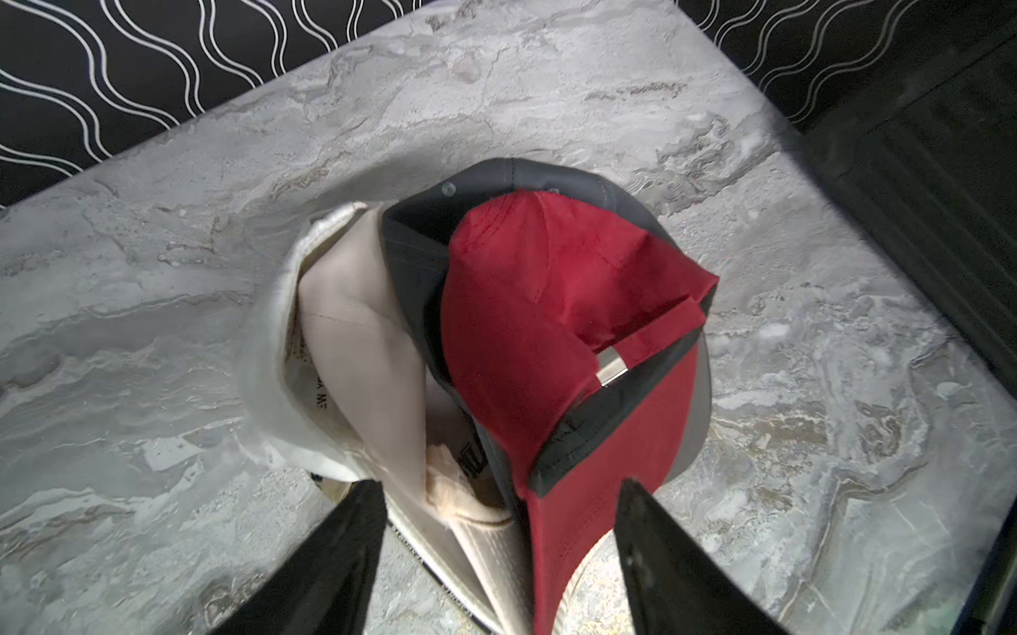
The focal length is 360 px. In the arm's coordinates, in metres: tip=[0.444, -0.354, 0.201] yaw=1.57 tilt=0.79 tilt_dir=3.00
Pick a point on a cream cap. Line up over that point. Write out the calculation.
Cream cap: at (342, 307)
Spot straight below the gripper: (467, 450)
Error right in the image: about -0.065 m
Error up in the image: about 0.066 m
Image right, in the arm's axes = (cos(yaw), sin(yaw)) = (cos(1.57), sin(1.57)) = (0.001, 1.000)
Image up, in the arm's axes = (-sin(yaw), cos(yaw)) = (-1.000, 0.001)
Move = error right * image right + error up * image up = -0.065 * (0.001, 1.000) + 0.066 * (-1.000, 0.001) = (-0.066, -0.065) m
Goal = tip + move = (0.444, -0.354) + (-0.066, -0.065) = (0.378, -0.419) m
Distance to move = sqrt((-0.066)^2 + (-0.065)^2) = 0.093 m
Already lined up (within 0.02 m)? 0.093 >= 0.02, so no
